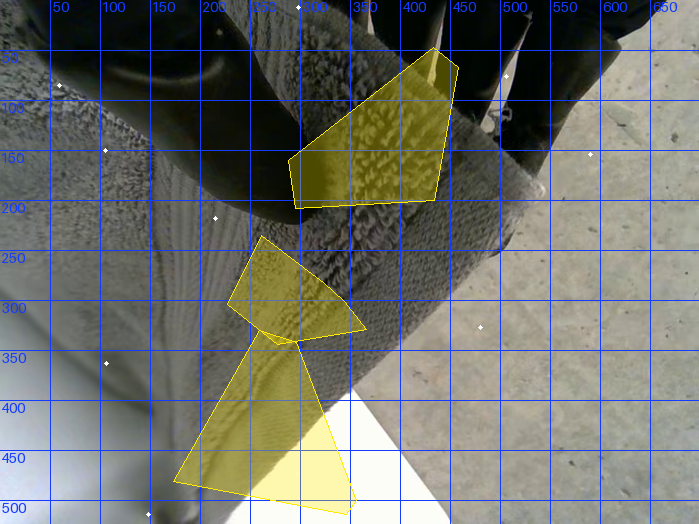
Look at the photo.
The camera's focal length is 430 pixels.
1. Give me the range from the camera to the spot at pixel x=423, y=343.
693 millimeters.
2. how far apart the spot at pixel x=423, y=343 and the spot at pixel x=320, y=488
269 millimeters.
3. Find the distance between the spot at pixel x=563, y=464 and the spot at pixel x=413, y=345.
274 millimeters.
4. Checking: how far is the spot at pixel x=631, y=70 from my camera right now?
576 millimeters.
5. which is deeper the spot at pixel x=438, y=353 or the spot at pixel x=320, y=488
The spot at pixel x=438, y=353.
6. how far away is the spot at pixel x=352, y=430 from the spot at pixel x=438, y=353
180 millimeters.
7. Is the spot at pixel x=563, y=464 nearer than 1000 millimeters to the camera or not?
Yes.
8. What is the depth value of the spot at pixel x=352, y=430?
655 millimeters.
